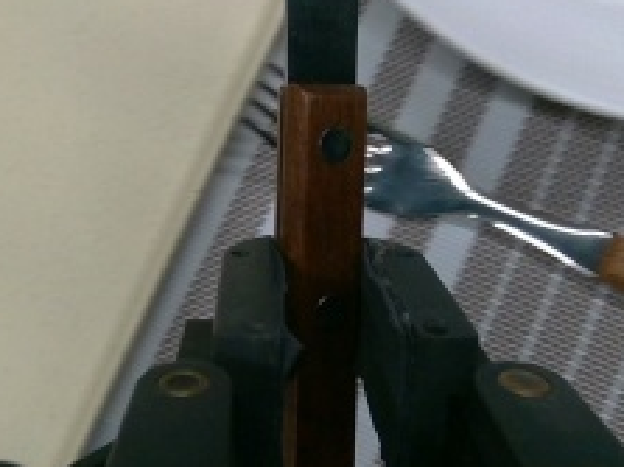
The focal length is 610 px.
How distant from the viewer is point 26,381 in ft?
0.542

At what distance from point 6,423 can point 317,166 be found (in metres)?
0.131

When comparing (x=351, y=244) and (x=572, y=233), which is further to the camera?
(x=572, y=233)

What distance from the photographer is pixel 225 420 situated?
6.2 cm

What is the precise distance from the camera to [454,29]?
149 millimetres

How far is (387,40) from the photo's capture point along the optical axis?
0.185m

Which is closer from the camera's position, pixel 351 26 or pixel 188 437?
pixel 188 437

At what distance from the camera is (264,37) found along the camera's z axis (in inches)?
6.93

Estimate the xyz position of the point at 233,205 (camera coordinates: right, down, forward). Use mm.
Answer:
(-23, -8, 176)

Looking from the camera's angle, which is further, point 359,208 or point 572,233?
point 572,233

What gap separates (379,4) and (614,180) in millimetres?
85

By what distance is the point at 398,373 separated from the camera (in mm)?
76

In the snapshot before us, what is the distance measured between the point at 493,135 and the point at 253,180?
71 millimetres

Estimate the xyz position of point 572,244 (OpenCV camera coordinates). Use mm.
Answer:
(71, 3, 174)

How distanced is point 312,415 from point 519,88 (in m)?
0.130

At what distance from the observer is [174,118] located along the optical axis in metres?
0.177

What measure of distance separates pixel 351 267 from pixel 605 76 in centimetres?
9.5

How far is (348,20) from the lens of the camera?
9.0cm

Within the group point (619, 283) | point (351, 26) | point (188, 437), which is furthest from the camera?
point (619, 283)

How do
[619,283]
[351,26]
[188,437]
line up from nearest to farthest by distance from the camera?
[188,437] < [351,26] < [619,283]

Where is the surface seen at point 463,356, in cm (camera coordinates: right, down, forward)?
(1.8, 1.5, 7.4)

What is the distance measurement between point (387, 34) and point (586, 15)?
0.174 ft

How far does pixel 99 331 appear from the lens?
0.548ft
